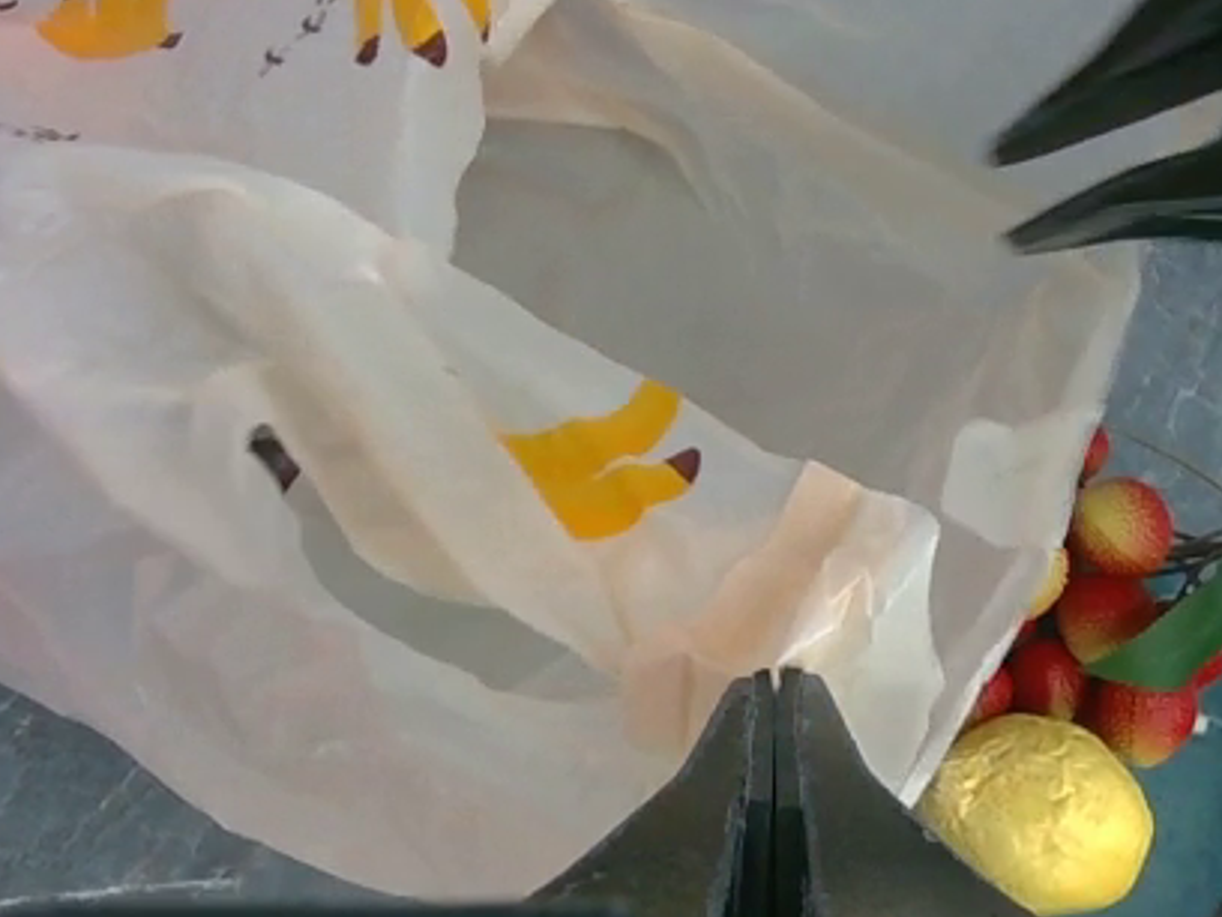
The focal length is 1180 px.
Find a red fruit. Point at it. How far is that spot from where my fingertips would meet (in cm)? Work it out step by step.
Where the fingertips would meet: at (776, 700), depth ≈ 14.9 cm
Red fruit: at (1121, 519), depth ≈ 43.0 cm
Forward = object depth - fingertip depth = 43.0 - 14.9 = 28.1 cm
Right of the fingertips ≈ 12.3 cm
Down from the fingertips ≈ -3.1 cm
Straight-line distance = √(forward² + right² + down²) = √(28.1² + 12.3² + (-3.1)²) = 30.8 cm
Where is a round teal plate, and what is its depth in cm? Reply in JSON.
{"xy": [1202, 795], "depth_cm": 50.3}
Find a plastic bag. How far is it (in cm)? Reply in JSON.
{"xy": [528, 172], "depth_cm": 45.0}
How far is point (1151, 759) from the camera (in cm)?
44.4
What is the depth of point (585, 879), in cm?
8.5
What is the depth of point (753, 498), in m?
0.170
